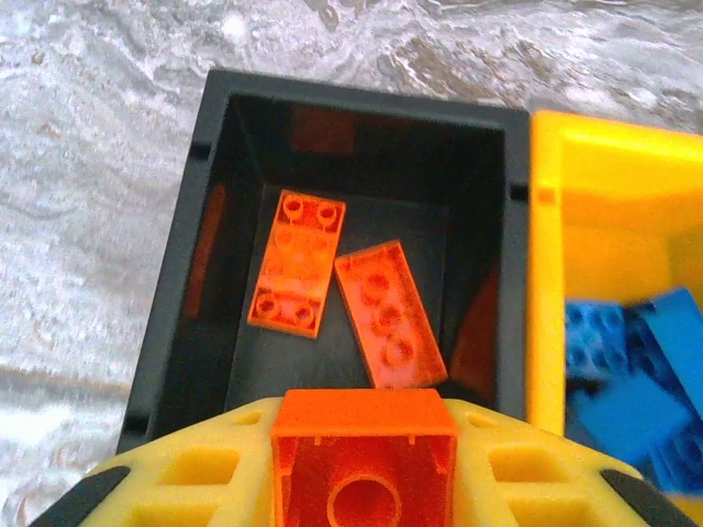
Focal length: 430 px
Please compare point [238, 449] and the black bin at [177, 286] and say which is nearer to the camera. Point [238, 449].
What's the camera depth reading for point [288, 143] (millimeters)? ~183 mm.
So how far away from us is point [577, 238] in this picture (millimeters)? ~228 mm.
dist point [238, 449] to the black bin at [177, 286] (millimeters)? ~81 mm.
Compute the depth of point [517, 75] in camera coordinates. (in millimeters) ~256 mm.
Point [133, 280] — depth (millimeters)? ~214 mm.
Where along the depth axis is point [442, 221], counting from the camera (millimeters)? ~228 mm.
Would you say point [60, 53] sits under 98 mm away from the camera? No.
